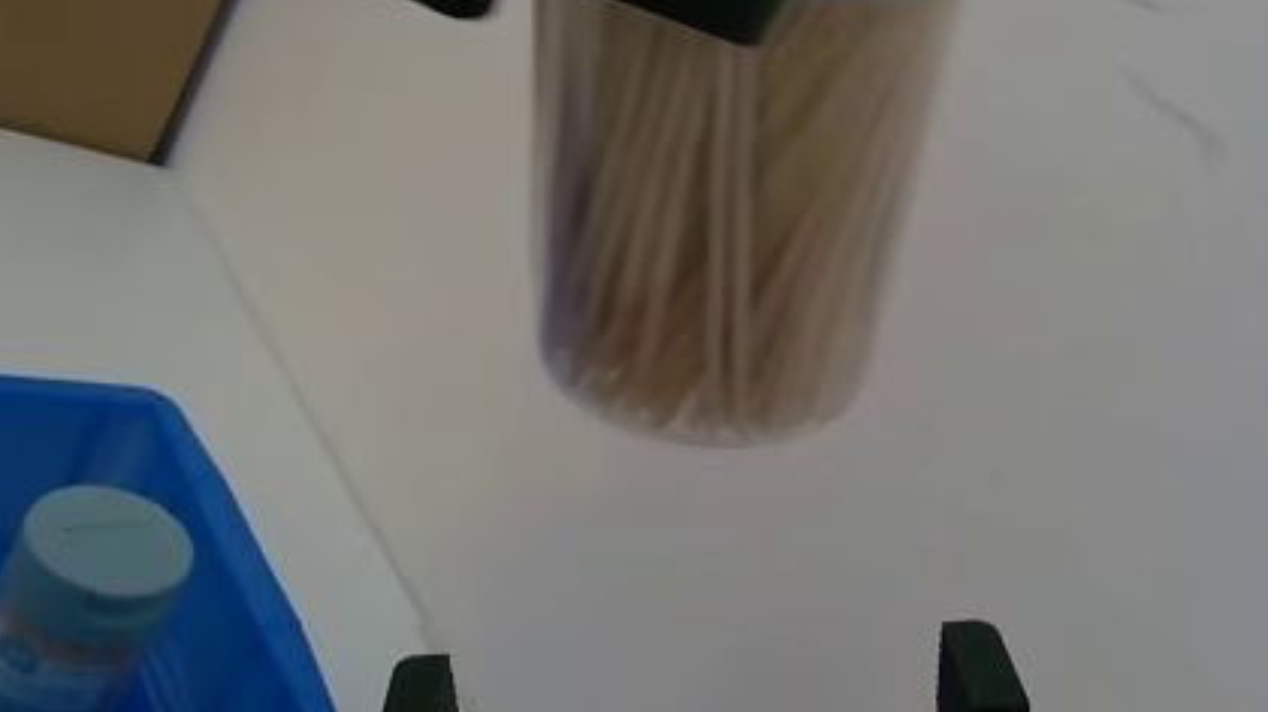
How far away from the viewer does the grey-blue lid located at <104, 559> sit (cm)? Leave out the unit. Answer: 35.3
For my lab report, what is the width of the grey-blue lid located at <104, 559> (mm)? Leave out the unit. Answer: 47
